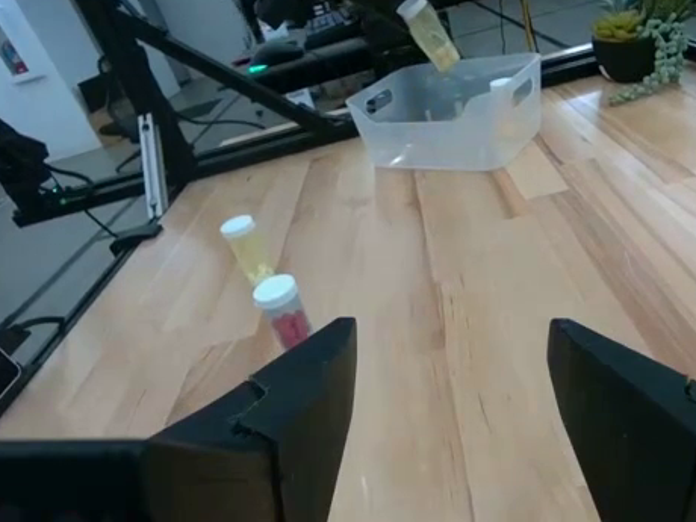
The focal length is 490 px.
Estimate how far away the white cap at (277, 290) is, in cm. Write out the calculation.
Physical size ≈ 2.5 cm
Edge pixels: (255, 298), (295, 285)
Size in the image = √((295 - 255)² + (298 - 285)²) = 42 px
Depth = focal length · physical size / size in the image = 490 · 2.5 / 42 = 29.2 cm
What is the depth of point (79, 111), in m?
4.996
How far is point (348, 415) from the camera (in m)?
0.096
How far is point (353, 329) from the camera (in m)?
0.100
